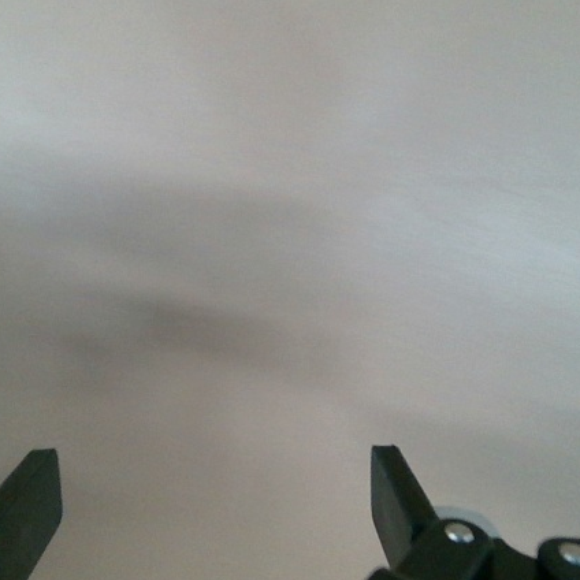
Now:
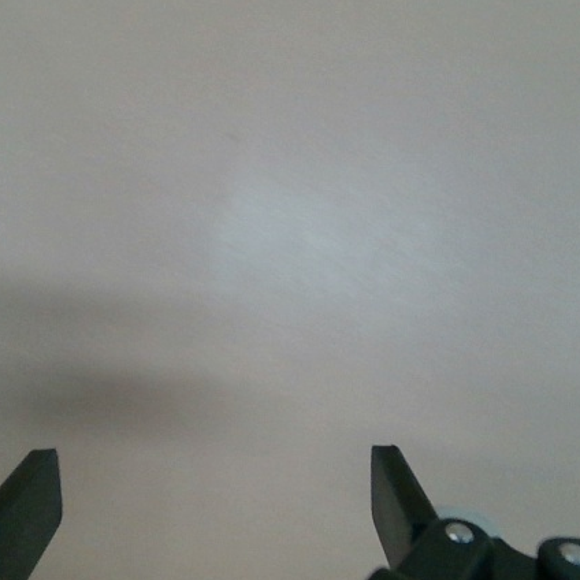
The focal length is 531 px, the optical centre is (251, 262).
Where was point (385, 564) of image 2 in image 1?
on the gripper
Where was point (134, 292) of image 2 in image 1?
[529, 513]
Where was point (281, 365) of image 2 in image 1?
out of view
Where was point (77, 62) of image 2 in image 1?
[491, 240]
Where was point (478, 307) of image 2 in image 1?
out of view
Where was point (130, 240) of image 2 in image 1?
[532, 454]
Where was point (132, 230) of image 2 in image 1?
[535, 443]
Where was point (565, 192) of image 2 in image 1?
out of view
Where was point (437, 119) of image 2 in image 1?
out of view
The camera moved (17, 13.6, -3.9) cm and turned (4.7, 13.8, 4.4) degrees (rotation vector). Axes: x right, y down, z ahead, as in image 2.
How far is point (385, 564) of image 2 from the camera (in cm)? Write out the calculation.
Same point in image 1: it moves with the camera, so can't triangulate
Estimated depth ≈ 36.2 cm
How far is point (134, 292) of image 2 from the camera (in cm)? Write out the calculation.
Same point in image 1: (529, 513)
Lens distortion: small
With the camera's turn undone = (529, 513) rotated by (-4.7, -13.8, -4.4) degrees = (408, 525)
Disparity in x = 408 - 134 = 274 px
Pixels from centre = 408 - 251 = 157 px
Depth = (focal length * move right - pixels from centre * move ahead) / disparity = (531 * 17 - 157 * (-3.9)) / 274 = (9027 - (-612.3)) / 274 = 9639.3 / 274 = 35.2 cm
